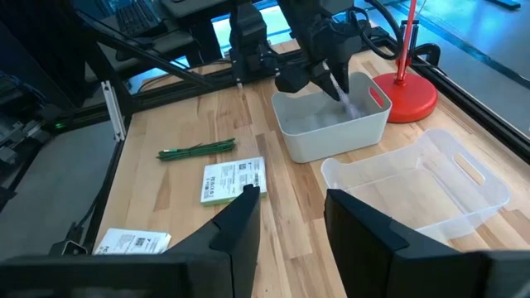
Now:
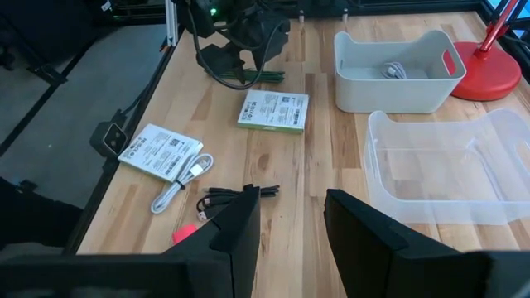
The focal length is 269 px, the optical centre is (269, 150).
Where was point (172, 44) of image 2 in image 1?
[121, 138]
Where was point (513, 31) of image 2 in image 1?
[418, 56]
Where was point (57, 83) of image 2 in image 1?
[5, 199]
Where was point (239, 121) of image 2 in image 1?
[202, 200]
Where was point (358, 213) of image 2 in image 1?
on the gripper
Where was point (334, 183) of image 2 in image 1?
[309, 237]
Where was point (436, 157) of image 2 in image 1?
[395, 184]
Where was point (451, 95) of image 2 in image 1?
[388, 122]
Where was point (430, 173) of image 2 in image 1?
[394, 201]
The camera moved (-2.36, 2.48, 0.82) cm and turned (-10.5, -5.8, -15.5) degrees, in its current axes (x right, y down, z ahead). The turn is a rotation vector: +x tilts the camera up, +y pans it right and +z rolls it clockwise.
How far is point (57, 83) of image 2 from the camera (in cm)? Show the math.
Same point in image 1: (5, 199)
Lens distortion: small
Without the rotation = (5, 199) rotated by (10.5, 5.8, 15.5) degrees = (55, 85)
Disparity in x = 55 − 57 = -2 px, too small to triangulate
Depth ≈ 201.0 cm
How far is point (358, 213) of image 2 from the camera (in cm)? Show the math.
Same point in image 1: it moves with the camera, so can't triangulate
Depth ≈ 7.8 cm
